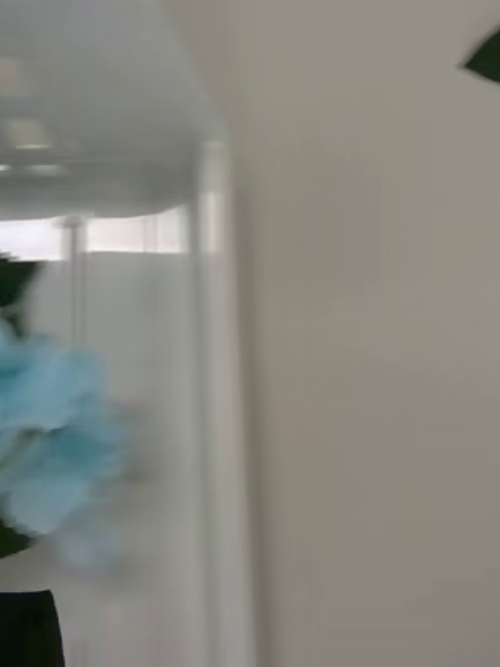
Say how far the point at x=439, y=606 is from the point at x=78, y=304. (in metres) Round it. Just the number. 0.22
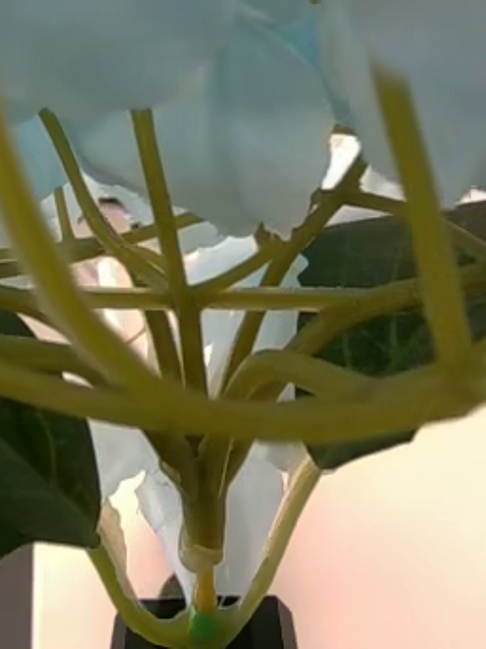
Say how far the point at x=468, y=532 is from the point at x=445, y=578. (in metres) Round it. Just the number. 0.03
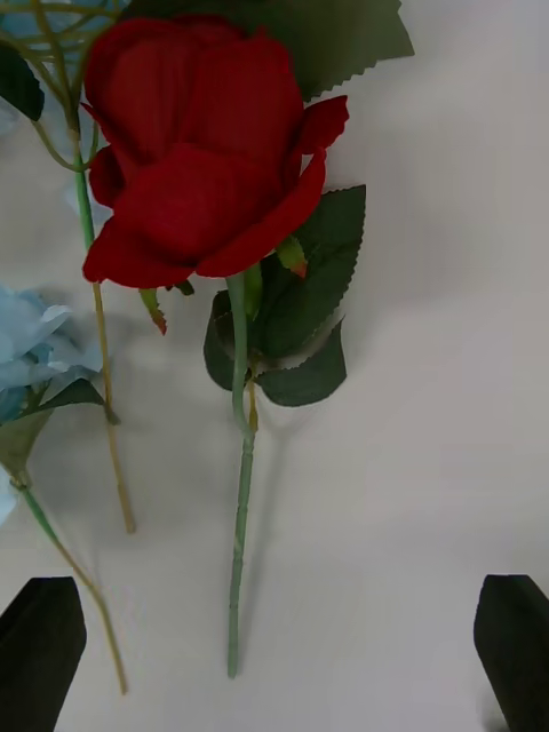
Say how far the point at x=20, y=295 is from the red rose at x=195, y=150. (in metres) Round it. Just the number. 0.17
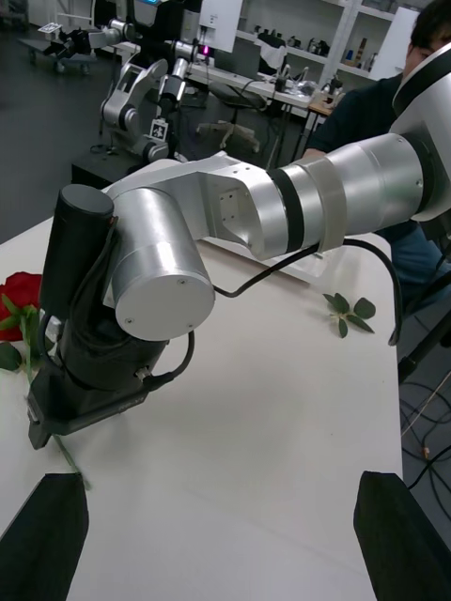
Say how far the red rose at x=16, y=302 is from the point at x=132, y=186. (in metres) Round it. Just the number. 0.30
